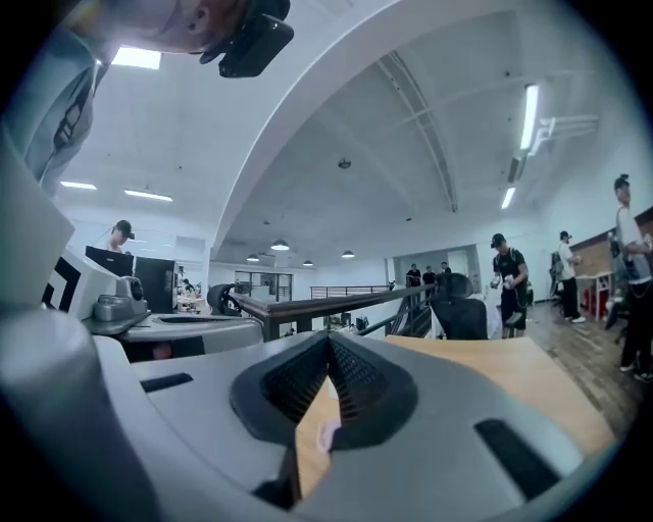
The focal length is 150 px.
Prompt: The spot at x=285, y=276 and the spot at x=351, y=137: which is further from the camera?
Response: the spot at x=285, y=276

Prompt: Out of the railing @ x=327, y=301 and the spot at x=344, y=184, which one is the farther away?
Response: the spot at x=344, y=184

